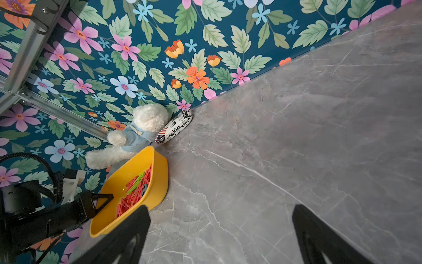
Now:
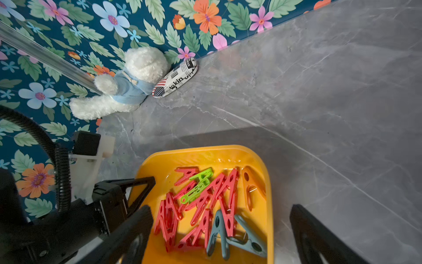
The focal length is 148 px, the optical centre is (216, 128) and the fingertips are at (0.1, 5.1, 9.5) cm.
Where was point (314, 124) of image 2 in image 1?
[283, 162]
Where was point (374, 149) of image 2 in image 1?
[329, 181]
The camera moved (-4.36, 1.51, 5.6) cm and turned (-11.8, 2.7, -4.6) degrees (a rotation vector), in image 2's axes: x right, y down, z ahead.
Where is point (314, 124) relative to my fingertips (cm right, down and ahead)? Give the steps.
Same point in image 1: (283, 162)
Lens distortion: small
With the camera's turn undone = (283, 162) rotated by (11.8, -2.7, 4.6) degrees = (271, 135)
Disparity in x = 271 - 314 = -43 px
Pixels from centre = 271 - 216 = 55 px
Depth = (focal length · move right - pixels from centre · move ahead) / disparity = (148 · (-4.36) - 55 · 5.6) / (-43) = (-645.28 - 308) / (-43) = -953.28 / (-43) = 22.2 cm
Right of the camera = (x - centre x) · depth / focal length = (314 - 216) · 22.2 / 148 = 14.7 cm
Down from the camera = (y - centre y) · depth / focal length = (124 - 128) · 22.2 / 148 = -0.6 cm
From the fingertips = (right, down, depth) - fingertips = (14.7, -0.6, 22.2) - (0.1, 5.1, 9.5) = (14.6, -5.7, 12.7) cm
Between the fingers? no
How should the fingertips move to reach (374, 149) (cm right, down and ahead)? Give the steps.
Same point in image 1: (329, 181)
Lens distortion: small
With the camera's turn undone = (329, 181) rotated by (11.8, -2.7, 4.6) degrees = (310, 155)
Disparity in x = 310 - 374 = -64 px
Pixels from centre = 310 - 216 = 94 px
Depth = (focal length · move right - pixels from centre · move ahead) / disparity = (148 · (-4.36) - 94 · 5.6) / (-64) = (-645.28 - 526.4) / (-64) = -1171.68 / (-64) = 18.3 cm
Right of the camera ≈ 19.6 cm
Down from the camera ≈ 2.4 cm
From the fingertips = (right, down, depth) - fingertips = (19.6, 2.4, 18.3) - (0.1, 5.1, 9.5) = (19.5, -2.7, 8.8) cm
Between the fingers? no
